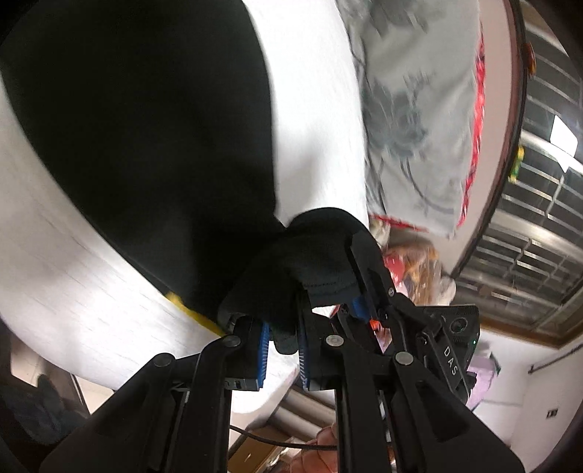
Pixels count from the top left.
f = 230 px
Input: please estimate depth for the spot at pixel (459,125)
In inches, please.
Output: 12.0 in.
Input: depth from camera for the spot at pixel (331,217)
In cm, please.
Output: About 15.0 cm.
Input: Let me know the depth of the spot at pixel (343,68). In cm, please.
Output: It's 26.3 cm away.
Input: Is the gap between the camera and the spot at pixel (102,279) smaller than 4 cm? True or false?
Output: false
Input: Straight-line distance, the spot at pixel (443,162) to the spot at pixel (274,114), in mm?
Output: approx 397 mm
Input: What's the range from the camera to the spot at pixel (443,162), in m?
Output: Close to 0.384 m.
